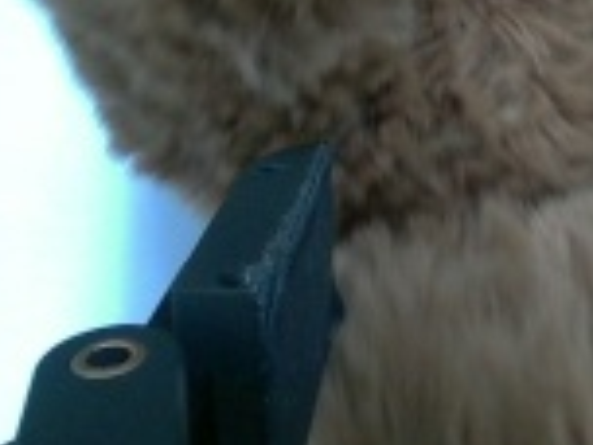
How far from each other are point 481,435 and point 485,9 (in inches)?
2.19

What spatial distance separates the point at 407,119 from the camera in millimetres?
112

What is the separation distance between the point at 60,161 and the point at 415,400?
16.2cm

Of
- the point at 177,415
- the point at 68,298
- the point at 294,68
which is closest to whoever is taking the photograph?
the point at 177,415

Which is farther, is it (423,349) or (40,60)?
(40,60)

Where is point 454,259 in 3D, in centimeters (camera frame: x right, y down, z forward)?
(1.9, 0.4, 10.2)

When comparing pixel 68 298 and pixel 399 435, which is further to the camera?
pixel 68 298

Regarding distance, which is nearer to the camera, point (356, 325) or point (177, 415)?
point (177, 415)

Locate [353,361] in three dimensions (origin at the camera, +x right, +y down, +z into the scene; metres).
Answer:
(0.007, 0.015, 0.095)

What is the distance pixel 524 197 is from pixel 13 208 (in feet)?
0.52

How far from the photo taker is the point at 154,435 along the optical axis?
0.200ft

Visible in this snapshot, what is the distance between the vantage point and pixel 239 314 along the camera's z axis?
72 mm

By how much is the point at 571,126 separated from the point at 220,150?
0.156 feet

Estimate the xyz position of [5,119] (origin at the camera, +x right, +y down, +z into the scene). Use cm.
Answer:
(-7.6, -2.8, 23.8)

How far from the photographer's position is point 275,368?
7.5 cm

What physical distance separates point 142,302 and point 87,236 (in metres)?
0.02

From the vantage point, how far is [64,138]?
234 millimetres

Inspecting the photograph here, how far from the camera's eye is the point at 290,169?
9.4 cm

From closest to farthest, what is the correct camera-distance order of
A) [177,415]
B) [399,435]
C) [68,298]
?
1. [177,415]
2. [399,435]
3. [68,298]

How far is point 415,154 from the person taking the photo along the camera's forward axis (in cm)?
11.2

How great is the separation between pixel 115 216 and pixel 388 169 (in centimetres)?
12.6

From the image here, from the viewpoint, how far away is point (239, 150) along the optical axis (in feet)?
0.38

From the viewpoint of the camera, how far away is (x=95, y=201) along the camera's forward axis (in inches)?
8.97
